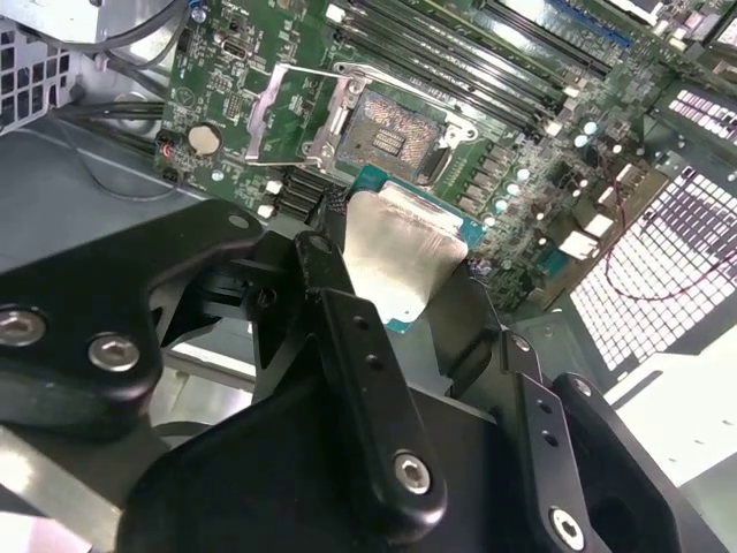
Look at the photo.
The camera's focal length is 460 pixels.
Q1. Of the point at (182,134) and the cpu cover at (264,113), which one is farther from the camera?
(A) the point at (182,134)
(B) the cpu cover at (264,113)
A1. A

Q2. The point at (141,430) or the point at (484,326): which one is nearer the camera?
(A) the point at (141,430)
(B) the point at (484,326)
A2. A

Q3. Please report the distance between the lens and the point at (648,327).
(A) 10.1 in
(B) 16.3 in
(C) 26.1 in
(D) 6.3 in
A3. A

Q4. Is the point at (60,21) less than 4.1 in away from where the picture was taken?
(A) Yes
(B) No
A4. B

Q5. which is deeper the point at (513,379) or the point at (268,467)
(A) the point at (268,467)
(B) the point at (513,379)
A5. B

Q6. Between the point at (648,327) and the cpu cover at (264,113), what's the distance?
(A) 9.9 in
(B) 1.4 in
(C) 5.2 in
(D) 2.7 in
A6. A

